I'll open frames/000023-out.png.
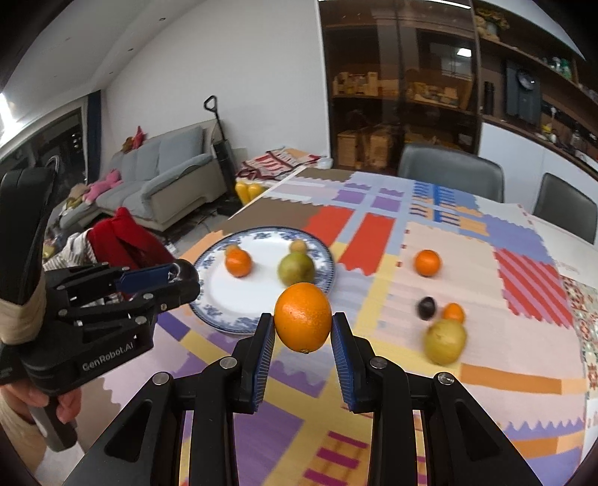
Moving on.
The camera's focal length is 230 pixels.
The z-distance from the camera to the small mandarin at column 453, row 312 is 21.8 cm.
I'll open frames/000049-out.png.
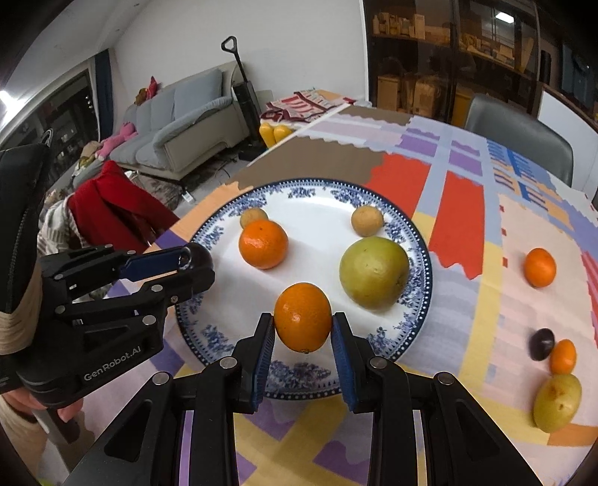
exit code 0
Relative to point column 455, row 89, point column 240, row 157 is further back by 120.1 cm.
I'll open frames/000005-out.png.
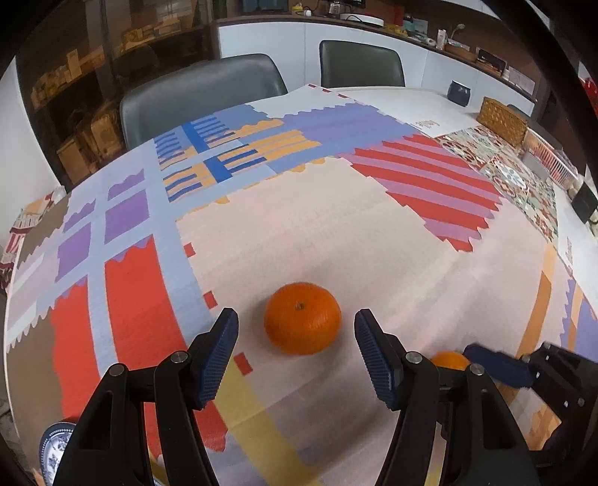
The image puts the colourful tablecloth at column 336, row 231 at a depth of 18.0 cm.
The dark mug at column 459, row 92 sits 50.4 cm from the camera.
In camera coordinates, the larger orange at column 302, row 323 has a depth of 10.5 cm.
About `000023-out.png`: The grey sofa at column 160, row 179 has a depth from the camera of 144.5 cm.
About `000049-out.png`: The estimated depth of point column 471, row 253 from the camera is 17.9 cm.
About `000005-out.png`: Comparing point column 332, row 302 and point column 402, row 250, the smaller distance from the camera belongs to point column 332, row 302.
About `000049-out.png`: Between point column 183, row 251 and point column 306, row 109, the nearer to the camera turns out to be point column 183, row 251.
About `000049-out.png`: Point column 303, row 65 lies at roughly 119.0 cm from the camera.
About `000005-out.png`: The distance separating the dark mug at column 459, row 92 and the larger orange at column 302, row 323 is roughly 93.1 cm.
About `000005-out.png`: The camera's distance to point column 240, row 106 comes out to 36.9 cm.
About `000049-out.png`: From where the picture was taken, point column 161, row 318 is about 9.7 cm away.
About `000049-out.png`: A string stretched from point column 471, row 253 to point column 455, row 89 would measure 102.7 cm.
